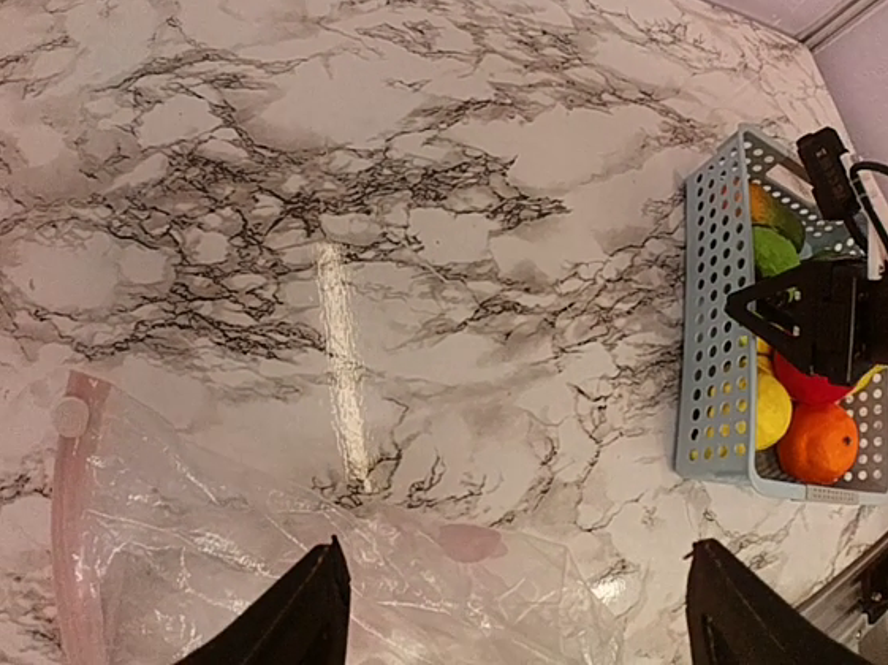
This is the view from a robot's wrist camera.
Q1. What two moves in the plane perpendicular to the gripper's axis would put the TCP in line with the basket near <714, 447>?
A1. Right by 13.5 cm, down by 14.5 cm

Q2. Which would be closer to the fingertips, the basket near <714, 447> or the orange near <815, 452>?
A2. The basket

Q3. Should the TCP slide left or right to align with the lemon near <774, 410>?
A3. Right

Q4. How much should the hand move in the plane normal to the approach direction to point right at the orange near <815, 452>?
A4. Right by 24.2 cm, down by 18.1 cm

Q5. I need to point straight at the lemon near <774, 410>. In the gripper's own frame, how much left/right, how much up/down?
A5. Right by 17.9 cm, down by 12.3 cm

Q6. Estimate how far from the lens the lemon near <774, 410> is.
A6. 33.2 cm

